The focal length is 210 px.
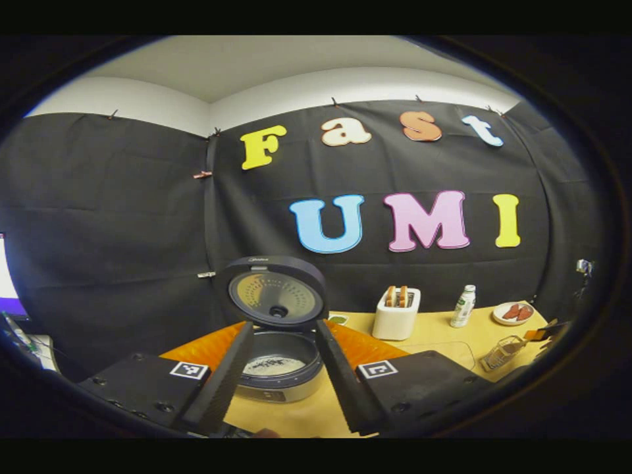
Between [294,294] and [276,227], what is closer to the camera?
[294,294]

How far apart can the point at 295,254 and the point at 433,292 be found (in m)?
0.696

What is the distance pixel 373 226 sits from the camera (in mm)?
904

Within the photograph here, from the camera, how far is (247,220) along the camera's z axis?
1040 millimetres

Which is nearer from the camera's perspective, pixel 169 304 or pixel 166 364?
pixel 166 364

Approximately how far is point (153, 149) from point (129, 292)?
0.870 m

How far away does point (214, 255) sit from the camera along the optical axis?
45.32 inches

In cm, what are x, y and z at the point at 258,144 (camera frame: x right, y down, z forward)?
(-29.9, -58.3, 102.2)

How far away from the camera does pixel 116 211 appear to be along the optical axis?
633 millimetres

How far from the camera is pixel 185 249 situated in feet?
3.313

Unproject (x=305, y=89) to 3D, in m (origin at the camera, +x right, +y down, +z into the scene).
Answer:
(-0.015, -1.015, 0.976)

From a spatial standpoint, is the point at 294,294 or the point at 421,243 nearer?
the point at 294,294

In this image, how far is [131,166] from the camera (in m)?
0.688

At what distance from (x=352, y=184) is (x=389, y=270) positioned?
0.468 m

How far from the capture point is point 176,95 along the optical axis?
92.0 cm

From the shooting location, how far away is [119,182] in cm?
63.7

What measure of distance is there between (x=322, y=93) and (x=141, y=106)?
1.132 metres
